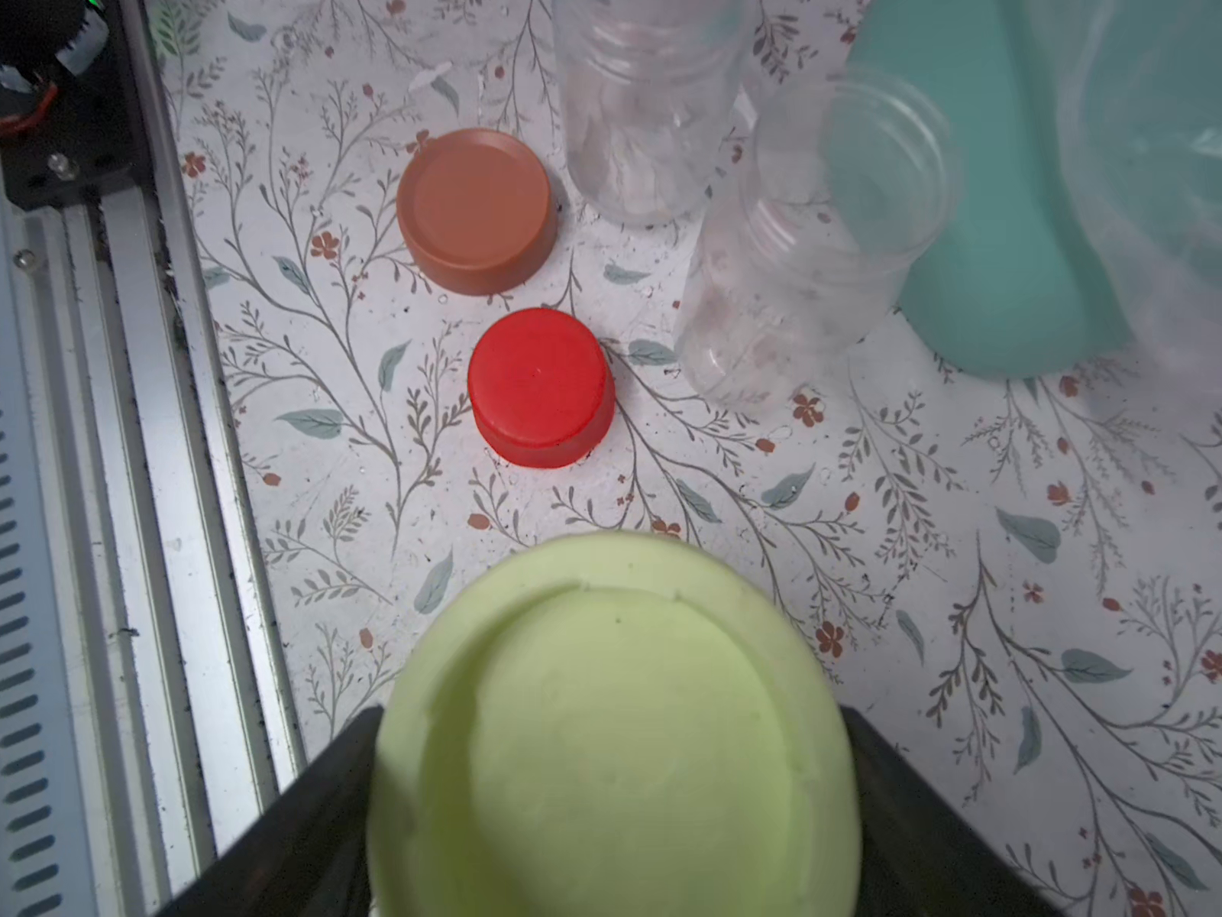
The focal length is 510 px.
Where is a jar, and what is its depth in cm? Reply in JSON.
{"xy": [648, 55], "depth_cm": 19.6}
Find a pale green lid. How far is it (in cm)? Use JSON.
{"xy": [617, 766], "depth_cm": 8.5}
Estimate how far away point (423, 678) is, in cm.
8.2
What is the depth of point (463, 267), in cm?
25.9
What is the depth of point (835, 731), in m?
0.08
